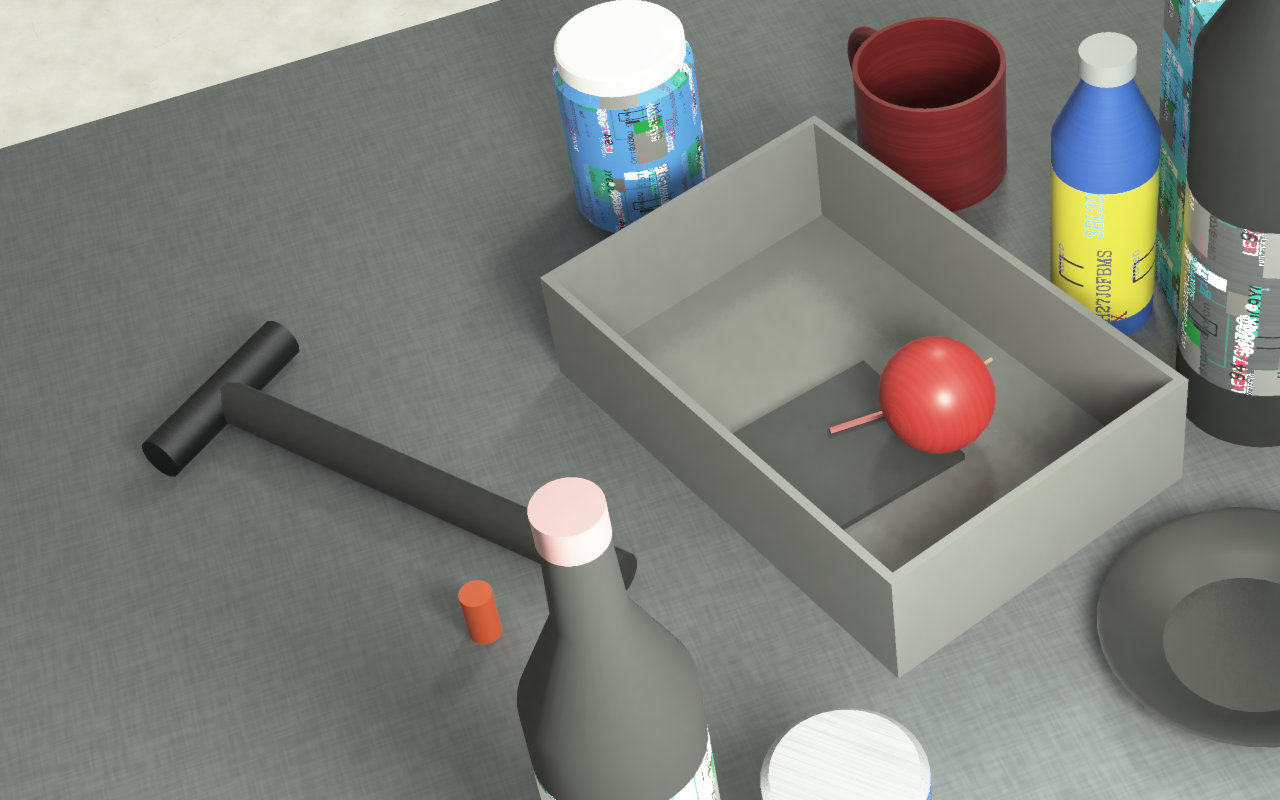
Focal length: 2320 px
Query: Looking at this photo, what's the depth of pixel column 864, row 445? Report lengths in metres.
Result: Around 1.28 m.
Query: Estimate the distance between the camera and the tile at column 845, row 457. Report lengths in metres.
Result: Around 1.27 m.
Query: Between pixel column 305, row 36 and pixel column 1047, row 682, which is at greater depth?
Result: Pixel column 305, row 36.
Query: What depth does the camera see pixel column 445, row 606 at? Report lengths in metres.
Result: Around 1.24 m.
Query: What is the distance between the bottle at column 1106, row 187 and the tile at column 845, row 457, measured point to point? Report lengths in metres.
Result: Around 0.20 m.
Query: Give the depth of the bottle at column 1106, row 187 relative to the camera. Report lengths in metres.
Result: Around 1.24 m.
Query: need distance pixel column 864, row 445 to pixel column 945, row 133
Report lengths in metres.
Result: Around 0.21 m.
